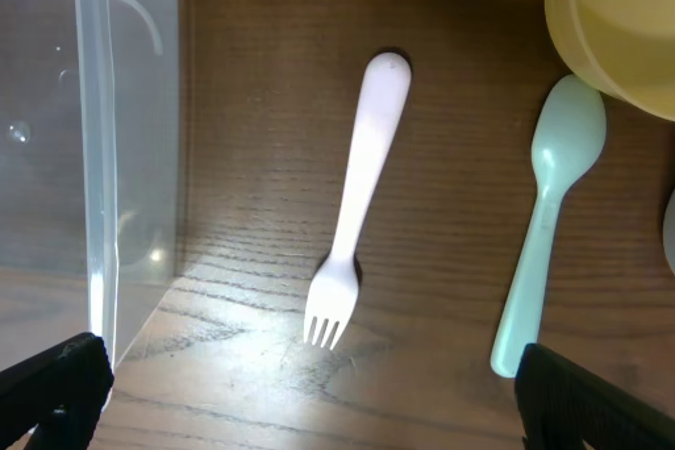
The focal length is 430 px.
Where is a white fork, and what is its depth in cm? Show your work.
Location: (332, 294)
Edge pixels: (320, 345), (394, 54)
Apparent size = sqrt((394 - 320)**2 + (345 - 54)**2) = 300 px
Physical size ~ 15.7 cm
Distance from the camera = focal length * physical size / apparent size = 430 * 15.7 / 300 = 22.5 cm
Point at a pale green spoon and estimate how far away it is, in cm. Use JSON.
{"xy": [569, 136], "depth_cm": 19.8}
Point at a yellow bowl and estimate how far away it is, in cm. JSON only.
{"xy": [640, 33], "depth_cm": 19.3}
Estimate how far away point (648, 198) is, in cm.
21.0
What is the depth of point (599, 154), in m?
0.206
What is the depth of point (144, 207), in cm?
22.7
